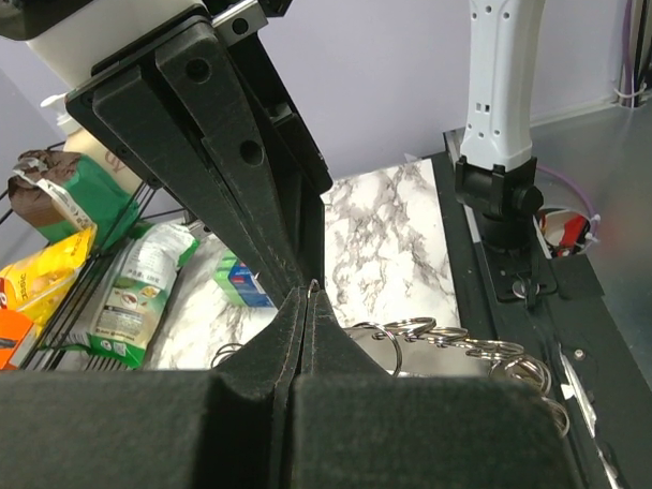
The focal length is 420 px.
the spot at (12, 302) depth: 562 millimeters
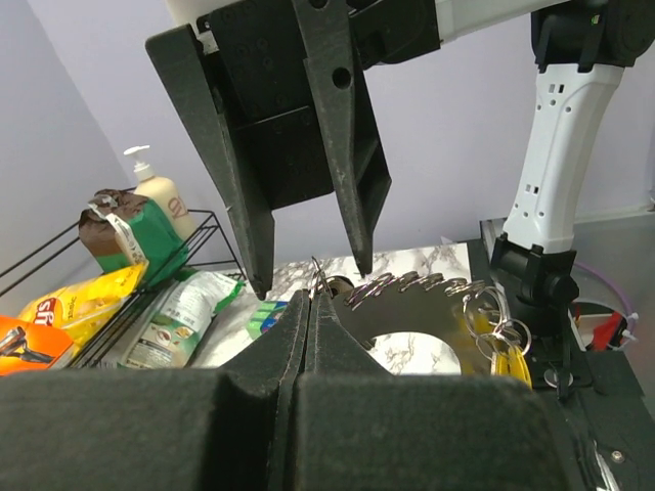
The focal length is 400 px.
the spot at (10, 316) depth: 633 millimeters
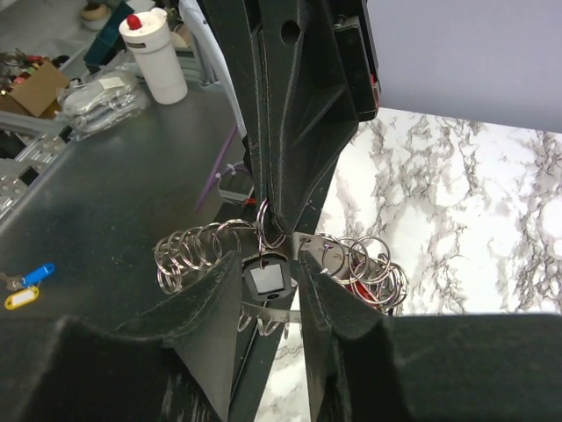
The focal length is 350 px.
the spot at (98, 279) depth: 523 millimeters
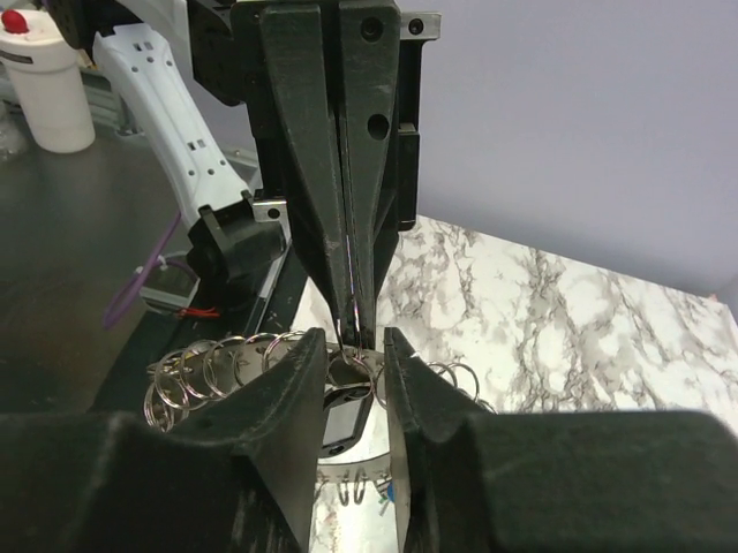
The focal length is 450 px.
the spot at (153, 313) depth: 518 millimeters
